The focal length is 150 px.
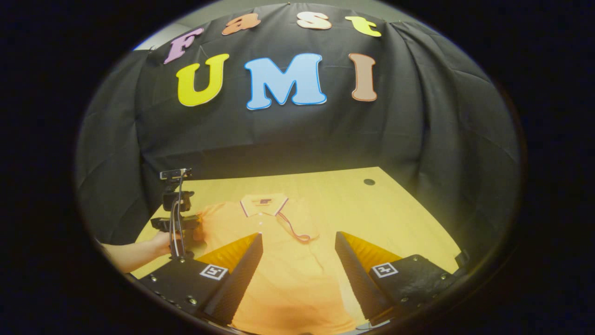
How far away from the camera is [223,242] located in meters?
0.346

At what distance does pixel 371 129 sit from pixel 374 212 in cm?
45.6

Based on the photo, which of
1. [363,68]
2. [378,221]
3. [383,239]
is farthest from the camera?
[363,68]

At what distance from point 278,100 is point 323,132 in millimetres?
260

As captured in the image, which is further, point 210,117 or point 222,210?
point 210,117

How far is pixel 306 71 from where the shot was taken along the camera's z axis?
510 millimetres

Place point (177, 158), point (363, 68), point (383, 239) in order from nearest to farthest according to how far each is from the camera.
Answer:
point (383, 239) → point (363, 68) → point (177, 158)

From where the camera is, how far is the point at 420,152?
63.1 centimetres

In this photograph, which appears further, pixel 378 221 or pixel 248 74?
pixel 248 74

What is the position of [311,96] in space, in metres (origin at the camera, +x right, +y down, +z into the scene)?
(0.061, -0.369, 0.569)

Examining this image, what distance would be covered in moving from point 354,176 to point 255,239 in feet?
2.014

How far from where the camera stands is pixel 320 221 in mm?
435

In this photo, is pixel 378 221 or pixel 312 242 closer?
pixel 312 242

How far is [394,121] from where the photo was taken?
602 mm

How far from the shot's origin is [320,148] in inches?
26.74

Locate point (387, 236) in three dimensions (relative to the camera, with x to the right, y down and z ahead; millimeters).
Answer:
(266, 218, 343)

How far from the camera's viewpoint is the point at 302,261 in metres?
0.310

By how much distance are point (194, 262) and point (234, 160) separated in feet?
2.175

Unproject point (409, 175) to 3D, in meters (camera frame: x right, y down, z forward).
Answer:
(0.652, 0.024, 0.692)

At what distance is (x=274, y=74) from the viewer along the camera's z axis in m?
0.510

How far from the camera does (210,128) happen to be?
23.34 inches

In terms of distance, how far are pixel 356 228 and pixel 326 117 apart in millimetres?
520

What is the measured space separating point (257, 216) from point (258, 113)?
0.473 metres
